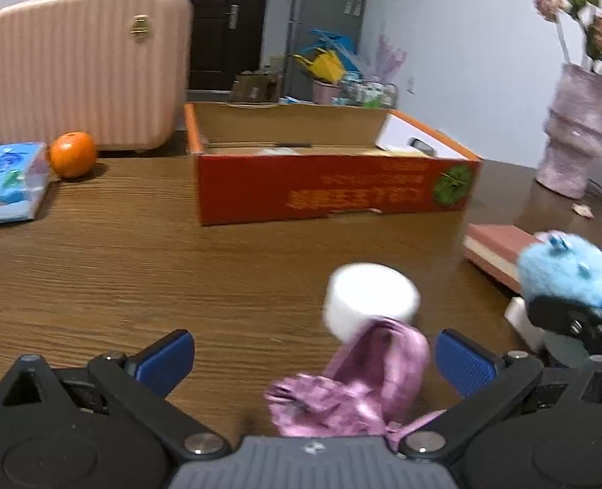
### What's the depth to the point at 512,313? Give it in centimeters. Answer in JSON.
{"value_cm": 27.4}

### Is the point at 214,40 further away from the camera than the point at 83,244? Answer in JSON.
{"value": true}

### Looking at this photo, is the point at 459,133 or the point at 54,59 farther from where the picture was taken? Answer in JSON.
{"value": "point at 459,133"}

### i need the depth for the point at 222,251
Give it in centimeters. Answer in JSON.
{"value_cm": 32.1}

